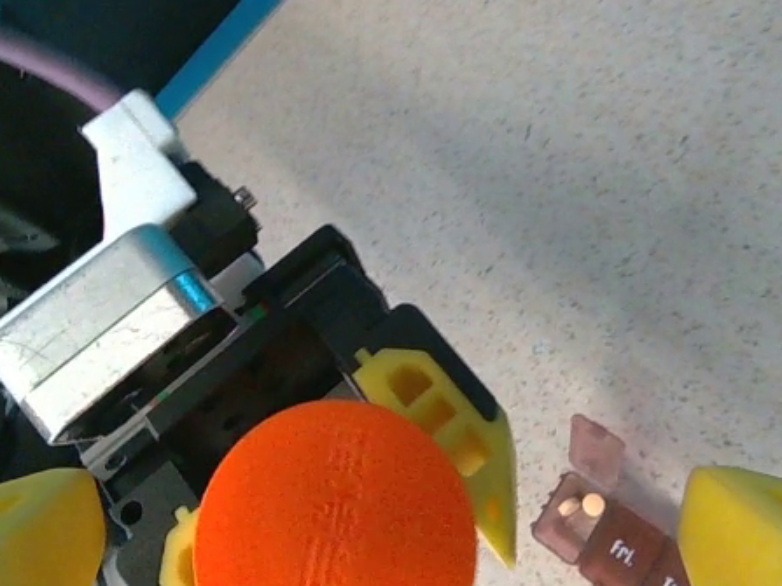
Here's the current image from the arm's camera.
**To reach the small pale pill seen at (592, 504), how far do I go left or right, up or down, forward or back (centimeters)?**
10.2 to the right, 18.7 down, 17.5 forward

